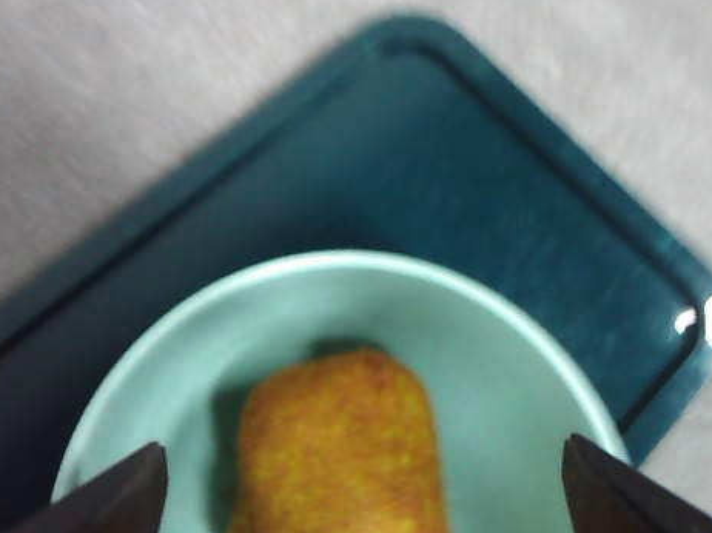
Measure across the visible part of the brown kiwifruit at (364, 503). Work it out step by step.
Actual size: about 5.2 cm
Opposite edges: (234, 508), (444, 500)
Size in pixels = sqrt((444 - 234)^2 + (508 - 500)^2) = 210 px
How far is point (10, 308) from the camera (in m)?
0.200
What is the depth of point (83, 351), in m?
0.202
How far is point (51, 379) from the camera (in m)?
0.198
